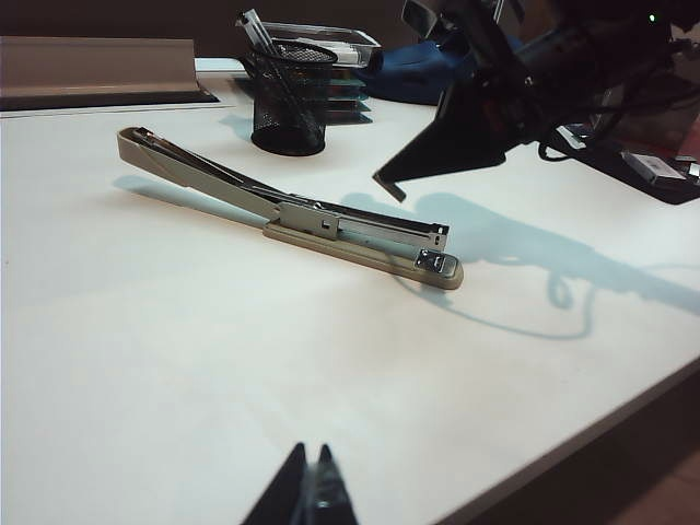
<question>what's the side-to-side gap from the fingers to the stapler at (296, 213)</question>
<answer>Left by 42 mm.</answer>
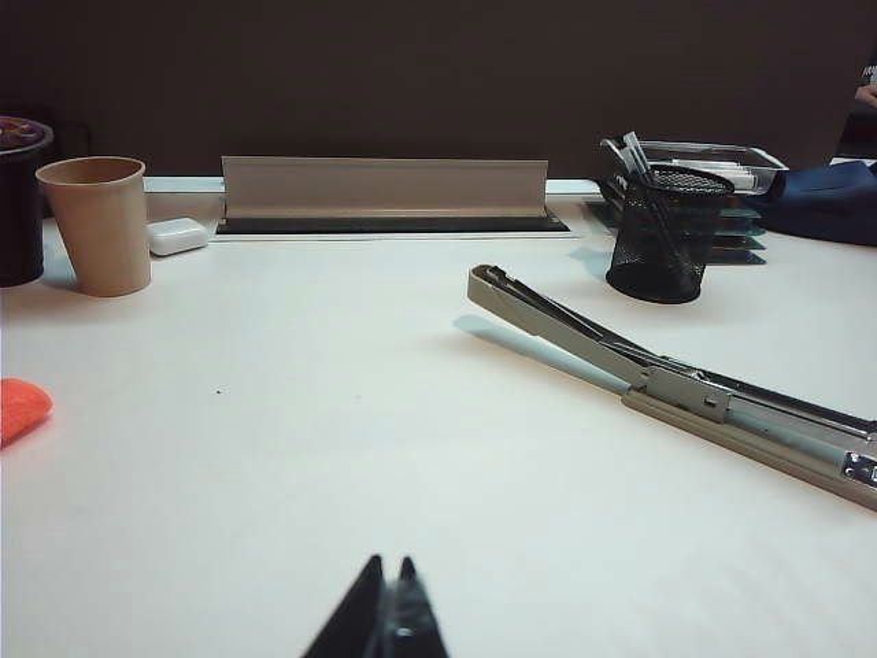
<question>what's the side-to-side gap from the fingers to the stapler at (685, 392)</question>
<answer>Right by 151 mm.</answer>
